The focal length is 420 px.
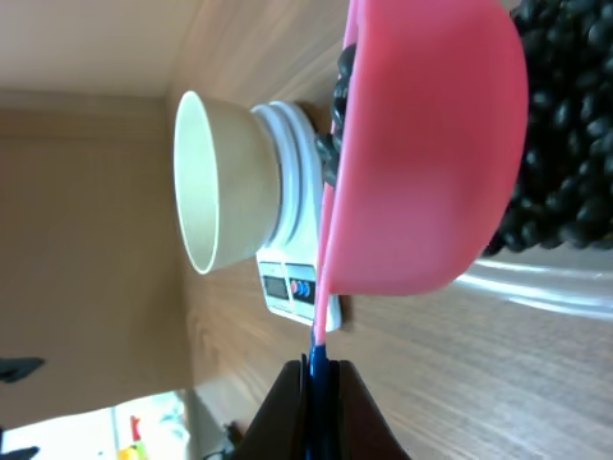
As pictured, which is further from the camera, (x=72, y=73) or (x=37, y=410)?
(x=37, y=410)

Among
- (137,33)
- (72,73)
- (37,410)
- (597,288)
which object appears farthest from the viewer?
(37,410)

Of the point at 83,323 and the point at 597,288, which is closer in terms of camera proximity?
the point at 597,288

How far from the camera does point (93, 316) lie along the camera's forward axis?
1035mm

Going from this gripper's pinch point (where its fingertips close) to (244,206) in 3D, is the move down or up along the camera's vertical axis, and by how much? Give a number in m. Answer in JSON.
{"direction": "up", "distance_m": 0.054}

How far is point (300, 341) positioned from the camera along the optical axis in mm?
458

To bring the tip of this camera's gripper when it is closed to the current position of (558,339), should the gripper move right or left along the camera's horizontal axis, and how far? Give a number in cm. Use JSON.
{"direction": "right", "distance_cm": 11.7}

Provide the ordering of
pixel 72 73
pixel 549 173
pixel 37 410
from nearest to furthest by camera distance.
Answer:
pixel 549 173
pixel 72 73
pixel 37 410

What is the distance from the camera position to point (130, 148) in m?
1.086

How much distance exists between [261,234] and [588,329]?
0.831 ft

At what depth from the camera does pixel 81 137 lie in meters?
1.042

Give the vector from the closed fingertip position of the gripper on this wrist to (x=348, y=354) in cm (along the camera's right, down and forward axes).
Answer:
(3.4, 7.7, 27.6)

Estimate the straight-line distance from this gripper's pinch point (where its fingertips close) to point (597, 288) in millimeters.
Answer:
146

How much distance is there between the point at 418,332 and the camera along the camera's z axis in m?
0.281

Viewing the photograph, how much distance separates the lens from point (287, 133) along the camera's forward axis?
36.1 centimetres

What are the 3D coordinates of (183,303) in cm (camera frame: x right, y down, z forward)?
(-33.0, 19.8, 112.7)

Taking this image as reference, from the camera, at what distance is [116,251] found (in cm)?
106.1

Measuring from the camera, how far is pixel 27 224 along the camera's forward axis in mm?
987

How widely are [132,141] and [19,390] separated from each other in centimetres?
64.7

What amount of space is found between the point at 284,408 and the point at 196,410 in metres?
2.215

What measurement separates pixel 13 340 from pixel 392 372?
0.997 meters

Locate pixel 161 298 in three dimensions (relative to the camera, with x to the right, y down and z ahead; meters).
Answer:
(-0.379, 0.180, 1.103)

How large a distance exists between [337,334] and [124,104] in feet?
3.138

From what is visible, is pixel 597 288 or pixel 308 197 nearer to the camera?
pixel 597 288

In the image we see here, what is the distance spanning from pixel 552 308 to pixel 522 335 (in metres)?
0.024

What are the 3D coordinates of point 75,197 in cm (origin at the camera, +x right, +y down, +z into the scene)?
(-56.4, -8.0, 103.2)

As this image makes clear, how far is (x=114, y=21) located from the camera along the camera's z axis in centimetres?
71.8
